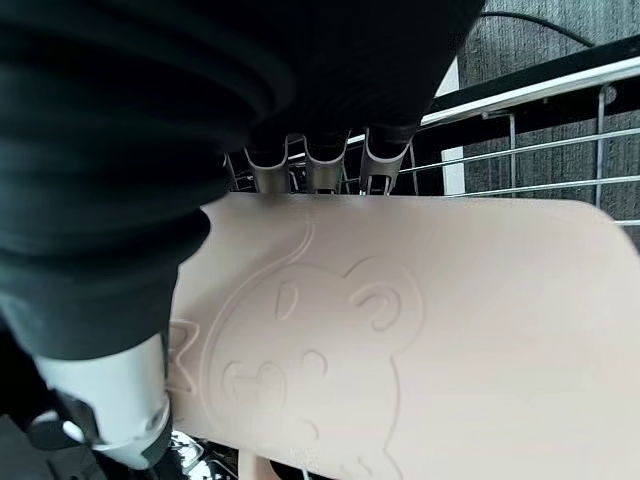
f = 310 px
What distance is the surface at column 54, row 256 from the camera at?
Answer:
Approximately 2.0in
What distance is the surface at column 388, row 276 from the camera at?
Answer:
Approximately 3.5in
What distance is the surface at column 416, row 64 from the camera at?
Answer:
Approximately 2.7in
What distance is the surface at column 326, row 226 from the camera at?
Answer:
Approximately 3.9in
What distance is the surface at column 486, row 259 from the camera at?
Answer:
Approximately 3.3in
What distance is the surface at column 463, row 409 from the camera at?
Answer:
Approximately 2.9in
